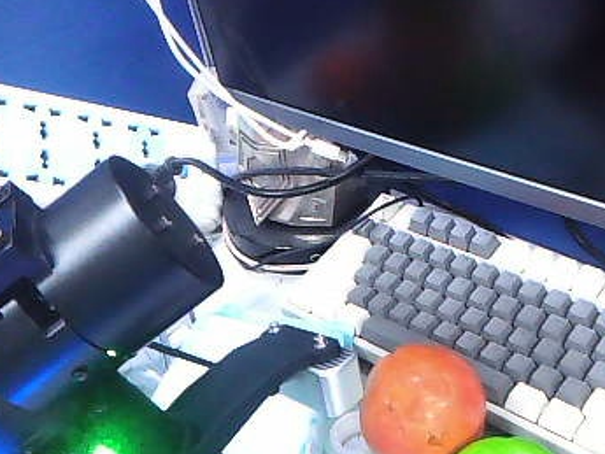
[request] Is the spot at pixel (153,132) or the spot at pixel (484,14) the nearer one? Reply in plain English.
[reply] That would be the spot at pixel (484,14).
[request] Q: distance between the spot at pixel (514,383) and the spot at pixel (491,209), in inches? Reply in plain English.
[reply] ~7.1 in
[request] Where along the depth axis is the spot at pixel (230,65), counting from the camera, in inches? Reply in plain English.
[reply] The spot at pixel (230,65) sits about 21.3 in away.
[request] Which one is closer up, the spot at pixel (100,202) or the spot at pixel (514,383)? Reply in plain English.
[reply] The spot at pixel (100,202) is closer.
